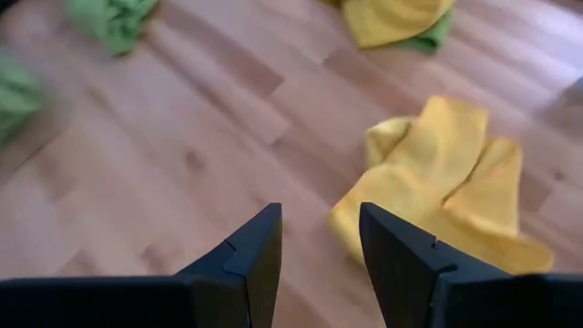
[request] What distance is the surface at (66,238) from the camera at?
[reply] 33.8 cm
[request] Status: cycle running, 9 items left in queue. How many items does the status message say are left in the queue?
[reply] 9 items
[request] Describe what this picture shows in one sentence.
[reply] A black two-fingered gripper is held over a wooden surface with crumpled yellow and green cloths scattered on it.
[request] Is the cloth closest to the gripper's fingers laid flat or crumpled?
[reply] Crumpled
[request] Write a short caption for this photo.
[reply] Gripper above scattered cloths
